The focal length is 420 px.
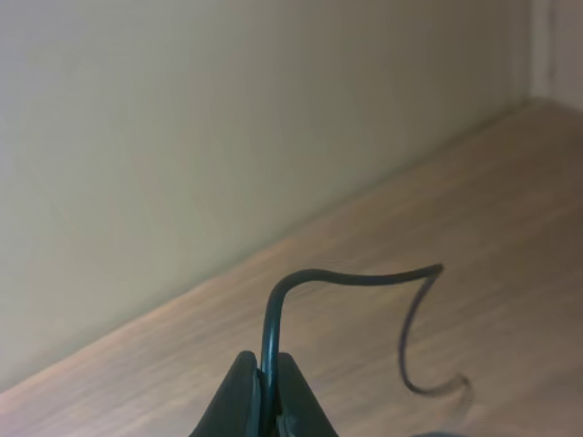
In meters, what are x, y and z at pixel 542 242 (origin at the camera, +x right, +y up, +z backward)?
(0.267, -0.025, -0.456)

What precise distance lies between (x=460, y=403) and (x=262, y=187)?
1.152 ft

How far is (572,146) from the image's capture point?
0.54 metres

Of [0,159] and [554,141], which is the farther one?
[554,141]

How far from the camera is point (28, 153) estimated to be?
1.500 feet

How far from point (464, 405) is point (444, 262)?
16.4cm

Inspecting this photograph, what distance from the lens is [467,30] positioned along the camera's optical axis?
0.54 metres

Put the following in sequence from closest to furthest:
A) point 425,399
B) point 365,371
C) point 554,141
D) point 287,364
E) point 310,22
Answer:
point 287,364 < point 425,399 < point 365,371 < point 310,22 < point 554,141

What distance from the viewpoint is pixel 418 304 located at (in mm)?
460

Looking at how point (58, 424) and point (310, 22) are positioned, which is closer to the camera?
point (310, 22)

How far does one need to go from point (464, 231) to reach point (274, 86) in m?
0.29

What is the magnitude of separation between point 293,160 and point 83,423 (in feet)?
1.45

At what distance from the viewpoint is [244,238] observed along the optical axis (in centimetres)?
62.3

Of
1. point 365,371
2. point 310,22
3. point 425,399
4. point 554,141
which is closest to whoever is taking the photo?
point 425,399

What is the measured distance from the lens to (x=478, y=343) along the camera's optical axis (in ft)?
1.33

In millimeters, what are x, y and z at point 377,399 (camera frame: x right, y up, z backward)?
(83, -175, -404)

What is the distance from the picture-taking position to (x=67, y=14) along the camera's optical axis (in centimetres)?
39.6

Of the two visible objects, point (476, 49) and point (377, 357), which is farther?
point (476, 49)

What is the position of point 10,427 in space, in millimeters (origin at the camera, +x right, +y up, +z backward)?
(-399, -298, -560)

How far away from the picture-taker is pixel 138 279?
0.60 meters

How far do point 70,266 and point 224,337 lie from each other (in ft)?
0.78

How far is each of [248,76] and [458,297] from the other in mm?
341

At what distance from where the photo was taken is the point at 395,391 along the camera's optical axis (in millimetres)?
402
